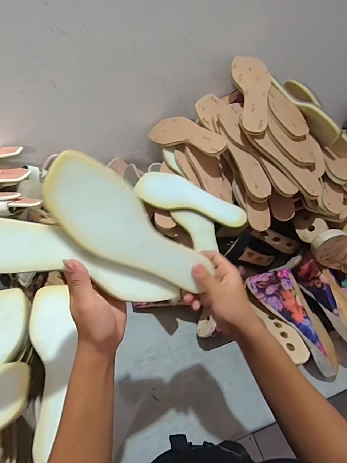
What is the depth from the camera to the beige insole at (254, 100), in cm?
62.4
